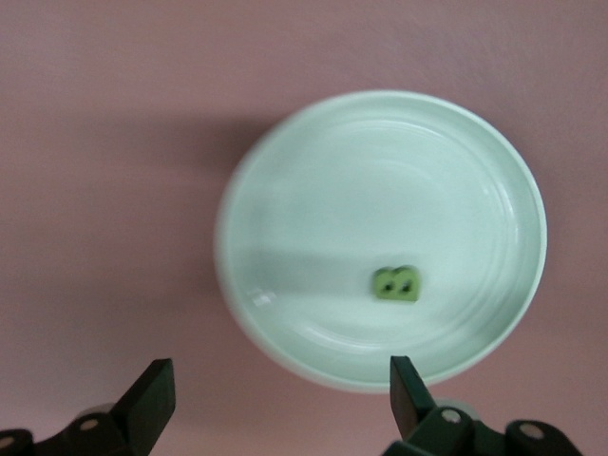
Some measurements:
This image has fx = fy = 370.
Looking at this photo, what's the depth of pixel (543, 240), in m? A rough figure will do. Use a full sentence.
The z-distance from the camera to pixel (543, 240) is 0.21 m.
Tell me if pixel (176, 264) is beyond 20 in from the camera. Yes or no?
no
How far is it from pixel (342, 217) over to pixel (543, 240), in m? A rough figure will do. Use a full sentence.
A straight line from pixel (342, 217) to pixel (543, 240) would be 0.12 m long.
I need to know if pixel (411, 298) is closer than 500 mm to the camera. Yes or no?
yes
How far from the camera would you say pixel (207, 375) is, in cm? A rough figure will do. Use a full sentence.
Looking through the camera, pixel (207, 375) is about 30 cm away.
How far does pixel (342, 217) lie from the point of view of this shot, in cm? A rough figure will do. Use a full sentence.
The camera sees pixel (342, 217) at a depth of 24 cm.
